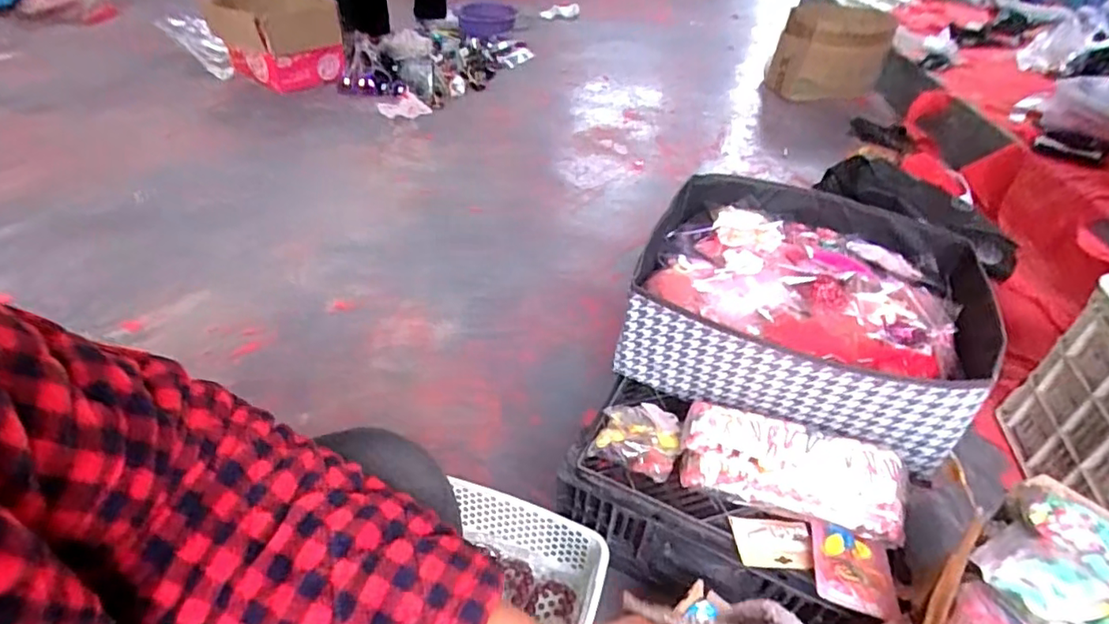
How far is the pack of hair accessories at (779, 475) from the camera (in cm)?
64.2
